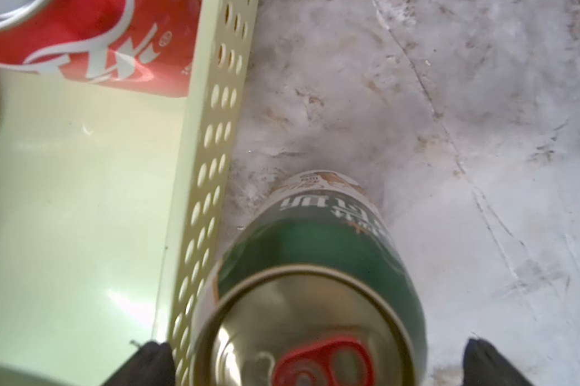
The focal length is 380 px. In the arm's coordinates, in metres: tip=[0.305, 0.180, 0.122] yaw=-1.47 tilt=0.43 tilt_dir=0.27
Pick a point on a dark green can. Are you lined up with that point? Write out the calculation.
Dark green can: pixel (306, 305)
Where the gripper would land: (320, 360)
Gap right in the picture ≈ -0.002 m
Gap up in the picture ≈ 0.015 m
Picture right, in the arm's axes = (cos(yaw), sin(yaw)) = (cos(-1.47), sin(-1.47)) = (0.101, -0.995)
Picture up, in the arm's axes = (-sin(yaw), cos(yaw)) = (0.995, 0.101)
Move = gap right · picture right + gap up · picture up = -0.002 · (0.101, -0.995) + 0.015 · (0.995, 0.101) = (0.015, 0.004) m
Target = tip + move = (0.305, 0.180) + (0.015, 0.004) = (0.320, 0.184) m
Distance to move = √(0.015² + 0.004²) = 0.016 m
Lined up (within 0.02 m)? 0.016 < 0.02, so yes
